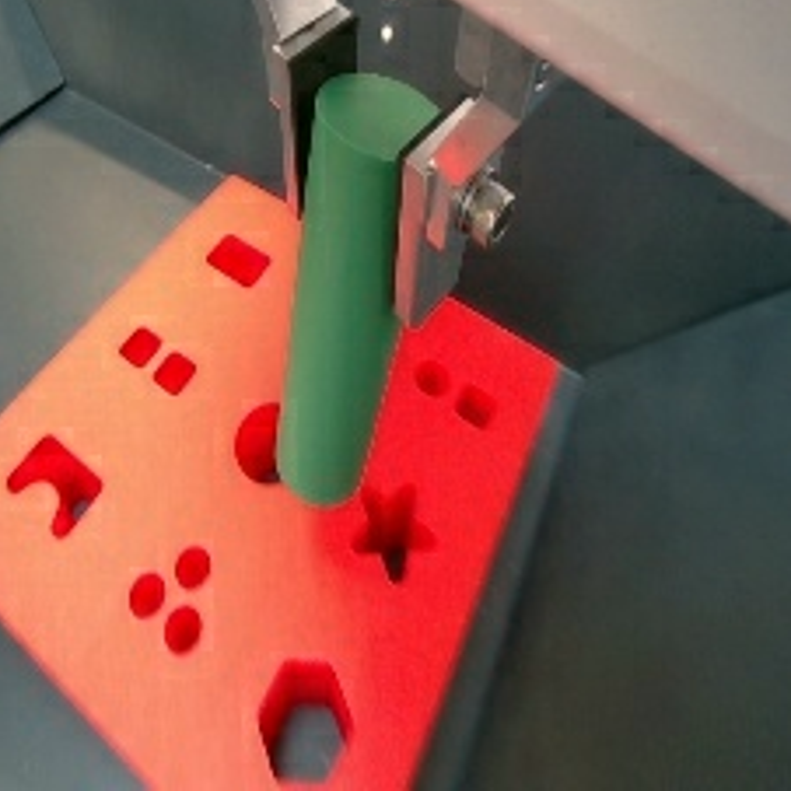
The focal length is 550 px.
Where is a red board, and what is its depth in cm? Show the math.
Pixel: (127, 519)
Endpoints: (87, 323), (452, 671)
Size in the image = sqrt((452 - 87)**2 + (671 - 323)**2) = 504 px
Physical size ~ 22.9 cm
Depth = focal length * physical size / size in the image = 550 * 22.9 / 504 = 25.0 cm
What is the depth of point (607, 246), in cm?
31.4
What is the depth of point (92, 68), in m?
0.48
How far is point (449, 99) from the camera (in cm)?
32.4
